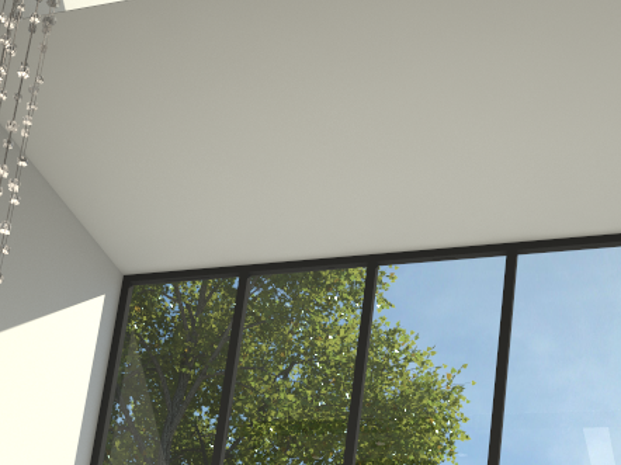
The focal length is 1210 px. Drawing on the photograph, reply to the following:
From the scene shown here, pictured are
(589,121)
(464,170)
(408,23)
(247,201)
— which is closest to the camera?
(408,23)

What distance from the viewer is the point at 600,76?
6.51m

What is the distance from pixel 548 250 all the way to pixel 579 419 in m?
1.13

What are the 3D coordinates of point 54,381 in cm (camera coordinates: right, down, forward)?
(-158, 87, 753)

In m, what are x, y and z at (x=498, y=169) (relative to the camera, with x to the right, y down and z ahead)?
(1.03, -0.31, 7.19)

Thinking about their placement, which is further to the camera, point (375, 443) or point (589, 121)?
point (375, 443)

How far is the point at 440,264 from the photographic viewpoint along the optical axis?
25.8 ft

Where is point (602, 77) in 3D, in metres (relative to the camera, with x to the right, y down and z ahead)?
(1.41, -0.69, 6.52)

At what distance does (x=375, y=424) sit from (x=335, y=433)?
26 centimetres

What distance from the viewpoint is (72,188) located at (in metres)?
7.79

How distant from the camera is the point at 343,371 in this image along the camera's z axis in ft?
25.1

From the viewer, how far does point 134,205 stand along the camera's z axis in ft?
25.8

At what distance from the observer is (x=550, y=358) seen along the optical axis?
23.9ft

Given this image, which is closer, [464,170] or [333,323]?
[464,170]

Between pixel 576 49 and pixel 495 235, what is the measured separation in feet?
5.18

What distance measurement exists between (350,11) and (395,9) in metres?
0.21

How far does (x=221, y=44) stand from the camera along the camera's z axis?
660 centimetres

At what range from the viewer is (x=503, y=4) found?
620 centimetres

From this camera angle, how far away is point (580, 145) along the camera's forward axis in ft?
22.8

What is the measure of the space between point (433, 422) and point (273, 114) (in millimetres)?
1944

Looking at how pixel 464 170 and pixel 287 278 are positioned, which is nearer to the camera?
pixel 464 170

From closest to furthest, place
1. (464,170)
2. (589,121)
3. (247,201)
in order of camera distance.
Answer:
(589,121) < (464,170) < (247,201)

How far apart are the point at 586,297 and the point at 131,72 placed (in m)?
2.87
